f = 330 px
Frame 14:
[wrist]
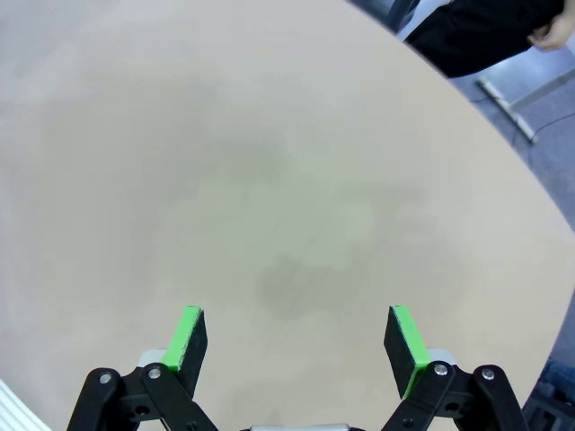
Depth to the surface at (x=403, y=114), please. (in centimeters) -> 33.0cm
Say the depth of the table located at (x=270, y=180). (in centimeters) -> 29.7cm
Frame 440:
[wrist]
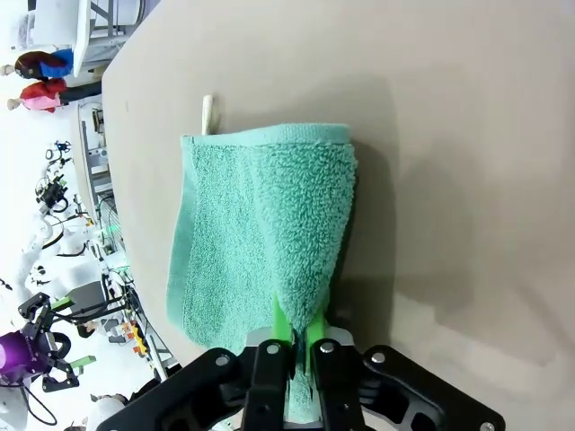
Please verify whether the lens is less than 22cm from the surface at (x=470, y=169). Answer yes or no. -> yes
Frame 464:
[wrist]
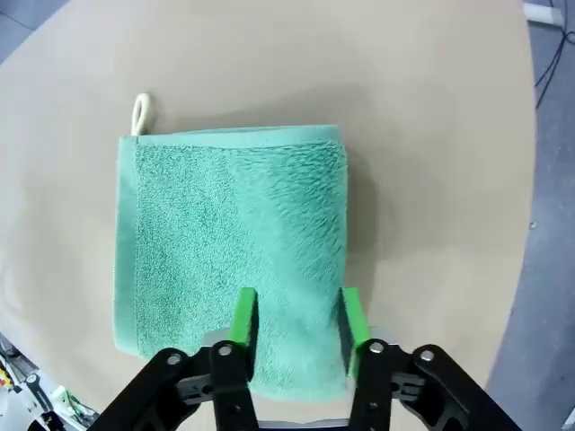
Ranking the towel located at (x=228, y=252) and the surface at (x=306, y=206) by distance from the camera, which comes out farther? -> the towel located at (x=228, y=252)
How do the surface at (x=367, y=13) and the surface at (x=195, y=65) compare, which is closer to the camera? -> the surface at (x=367, y=13)
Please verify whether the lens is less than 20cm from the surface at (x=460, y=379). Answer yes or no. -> yes
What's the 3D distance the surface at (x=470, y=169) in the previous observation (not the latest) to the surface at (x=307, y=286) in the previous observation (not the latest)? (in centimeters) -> 7.9cm
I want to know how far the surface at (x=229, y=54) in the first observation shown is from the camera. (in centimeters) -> 30.5cm
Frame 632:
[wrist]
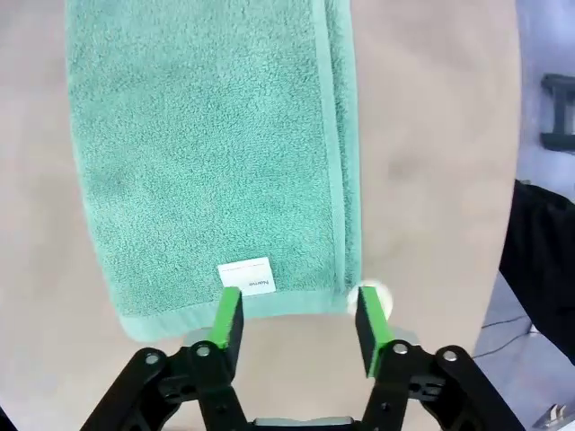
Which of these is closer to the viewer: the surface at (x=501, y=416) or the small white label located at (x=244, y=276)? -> the surface at (x=501, y=416)
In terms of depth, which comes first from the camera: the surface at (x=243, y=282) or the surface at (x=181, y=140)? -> the surface at (x=181, y=140)
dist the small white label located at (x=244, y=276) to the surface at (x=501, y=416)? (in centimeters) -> 18.0cm
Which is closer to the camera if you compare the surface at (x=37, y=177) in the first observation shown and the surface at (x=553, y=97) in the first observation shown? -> the surface at (x=37, y=177) in the first observation shown
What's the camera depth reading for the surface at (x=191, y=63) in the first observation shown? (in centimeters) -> 29.7cm
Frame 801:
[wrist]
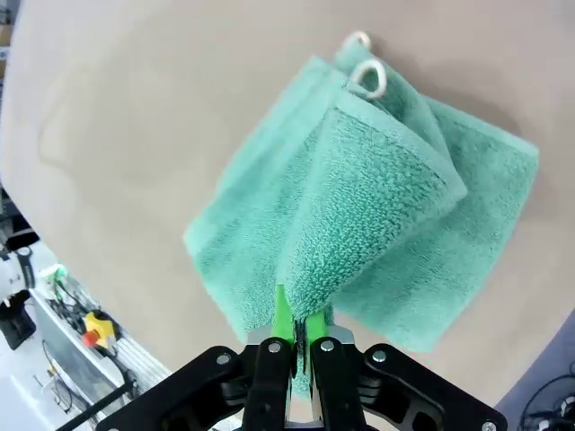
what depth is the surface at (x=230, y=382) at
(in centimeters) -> 9.6cm
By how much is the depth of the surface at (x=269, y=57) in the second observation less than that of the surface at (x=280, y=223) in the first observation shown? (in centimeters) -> 11.9cm
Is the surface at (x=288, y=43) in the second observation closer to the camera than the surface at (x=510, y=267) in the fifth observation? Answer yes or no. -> yes
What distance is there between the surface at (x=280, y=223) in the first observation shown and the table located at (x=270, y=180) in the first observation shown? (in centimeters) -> 4.1cm
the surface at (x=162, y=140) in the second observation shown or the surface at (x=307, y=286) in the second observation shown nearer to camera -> the surface at (x=307, y=286) in the second observation shown
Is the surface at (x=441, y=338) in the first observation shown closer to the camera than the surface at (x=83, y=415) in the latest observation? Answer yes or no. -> yes
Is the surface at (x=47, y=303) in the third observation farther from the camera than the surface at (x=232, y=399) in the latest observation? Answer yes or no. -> yes
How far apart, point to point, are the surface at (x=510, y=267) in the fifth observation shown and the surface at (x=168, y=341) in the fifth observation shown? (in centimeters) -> 41.9cm
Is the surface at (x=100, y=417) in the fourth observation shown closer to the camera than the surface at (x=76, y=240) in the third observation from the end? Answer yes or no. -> yes
